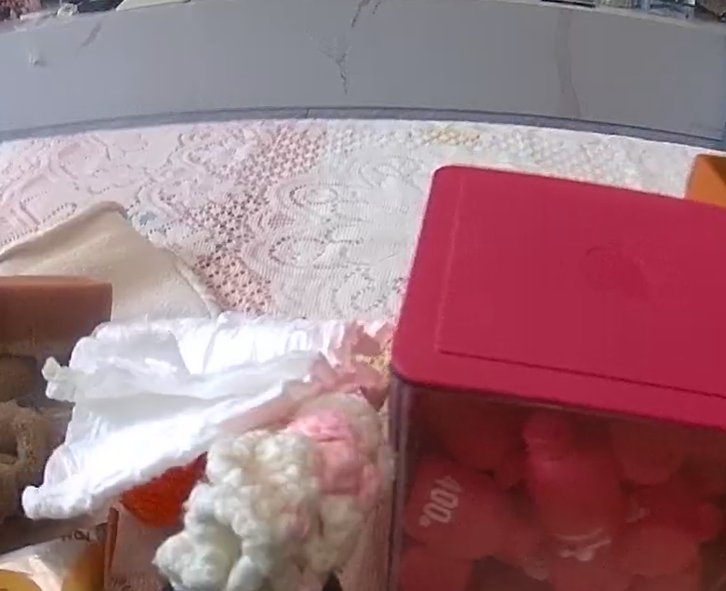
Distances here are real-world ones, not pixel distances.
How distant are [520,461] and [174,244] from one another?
30.5cm

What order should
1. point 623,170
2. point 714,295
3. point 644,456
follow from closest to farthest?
point 644,456, point 714,295, point 623,170

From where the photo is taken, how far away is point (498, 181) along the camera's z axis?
0.761 feet

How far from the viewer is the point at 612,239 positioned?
0.205 m

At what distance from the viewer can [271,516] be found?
11.0 centimetres

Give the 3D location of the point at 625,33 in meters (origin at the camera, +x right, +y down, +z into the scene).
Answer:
(0.649, -0.656, 1.538)

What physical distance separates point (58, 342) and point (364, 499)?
0.698 feet

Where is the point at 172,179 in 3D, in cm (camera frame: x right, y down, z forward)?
(-13.8, -8.9, 50.0)

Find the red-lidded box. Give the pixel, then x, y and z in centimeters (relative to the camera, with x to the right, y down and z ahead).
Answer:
[591, 318], at (5.9, 0.4, 17.3)

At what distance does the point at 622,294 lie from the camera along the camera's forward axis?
182 millimetres

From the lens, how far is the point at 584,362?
0.526 ft

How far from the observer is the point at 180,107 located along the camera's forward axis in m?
1.720

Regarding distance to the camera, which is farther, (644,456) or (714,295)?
(714,295)

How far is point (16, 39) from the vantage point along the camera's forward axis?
1.607 meters

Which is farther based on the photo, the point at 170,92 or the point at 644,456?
the point at 170,92

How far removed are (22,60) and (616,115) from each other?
5.032 feet

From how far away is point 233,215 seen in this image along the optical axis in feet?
1.476

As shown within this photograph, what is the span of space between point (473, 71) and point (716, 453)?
1609mm
